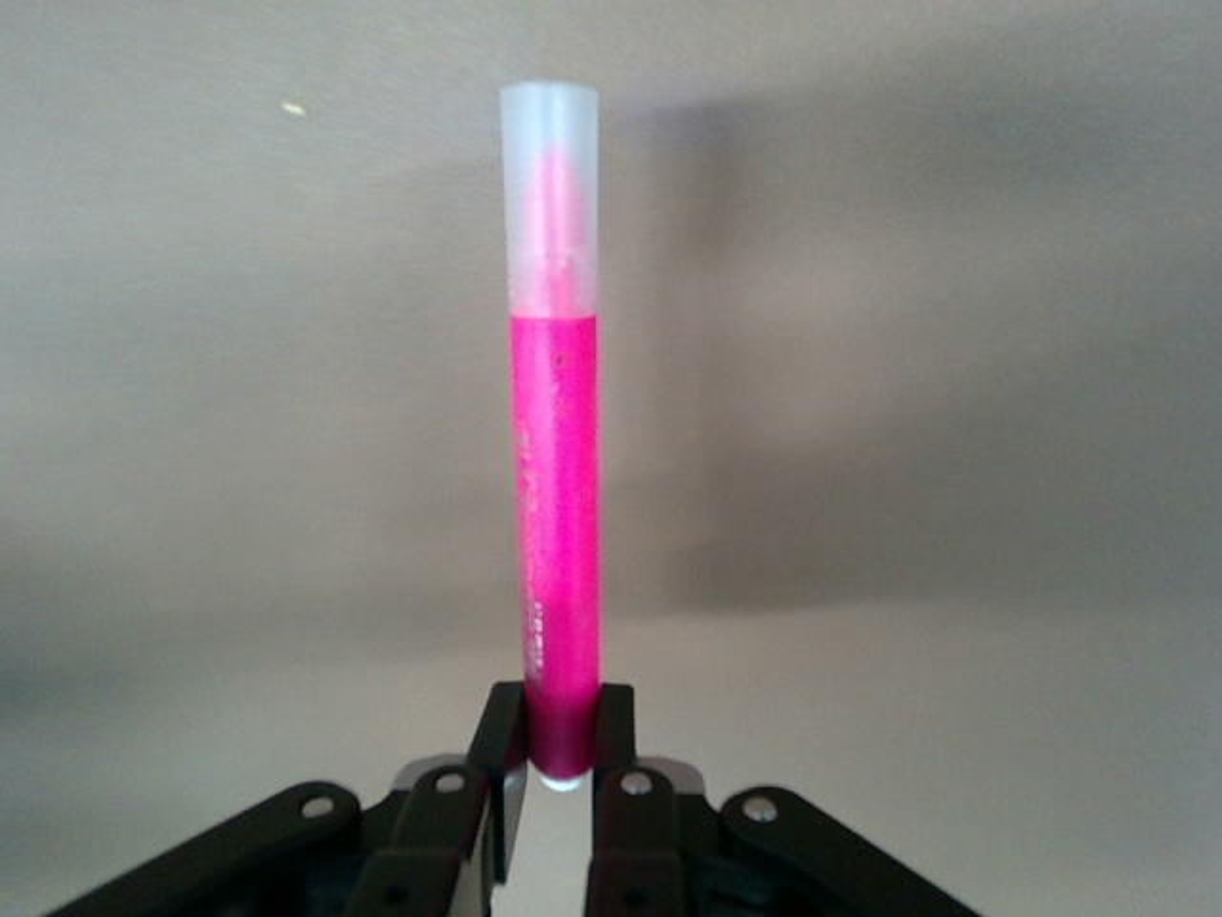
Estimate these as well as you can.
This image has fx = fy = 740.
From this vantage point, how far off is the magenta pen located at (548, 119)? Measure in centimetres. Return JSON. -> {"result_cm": 11}
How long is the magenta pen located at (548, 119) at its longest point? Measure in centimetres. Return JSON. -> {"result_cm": 13}
